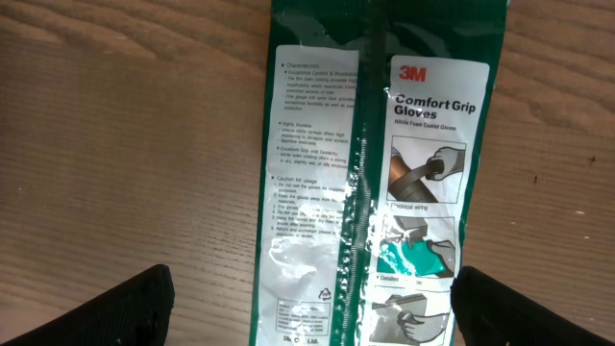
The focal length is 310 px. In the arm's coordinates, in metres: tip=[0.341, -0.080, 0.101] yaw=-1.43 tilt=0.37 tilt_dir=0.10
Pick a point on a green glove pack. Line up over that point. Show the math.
Green glove pack: at (382, 63)
Spot straight below the gripper: (306, 214)
Gap right in the image ~ 0.043 m
Gap up in the image ~ 0.090 m
Image right, in the arm's axes = (cos(yaw), sin(yaw)) = (cos(-1.43), sin(-1.43)) = (0.140, -0.990)
Image up, in the arm's axes = (-sin(yaw), cos(yaw)) = (0.990, 0.140)
Move = gap right * image right + gap up * image up = 0.043 * (0.140, -0.990) + 0.090 * (0.990, 0.140) = (0.095, -0.030) m
New position = tip + move = (0.341, -0.080) + (0.095, -0.030) = (0.436, -0.110) m
Length of the move = sqrt(0.095**2 + (-0.030)**2) = 0.100 m
Already lined up (within 0.02 m)? 0.100 >= 0.02, so no
